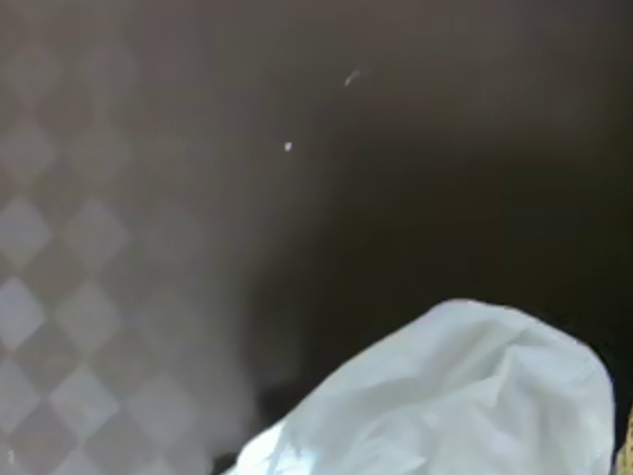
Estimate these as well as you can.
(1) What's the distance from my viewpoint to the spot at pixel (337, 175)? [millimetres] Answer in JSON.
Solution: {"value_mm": 148}
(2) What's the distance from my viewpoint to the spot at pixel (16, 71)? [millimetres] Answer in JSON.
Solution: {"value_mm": 161}
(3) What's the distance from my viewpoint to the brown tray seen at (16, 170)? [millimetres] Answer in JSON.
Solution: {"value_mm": 158}
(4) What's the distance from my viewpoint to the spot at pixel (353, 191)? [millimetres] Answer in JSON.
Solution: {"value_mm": 147}
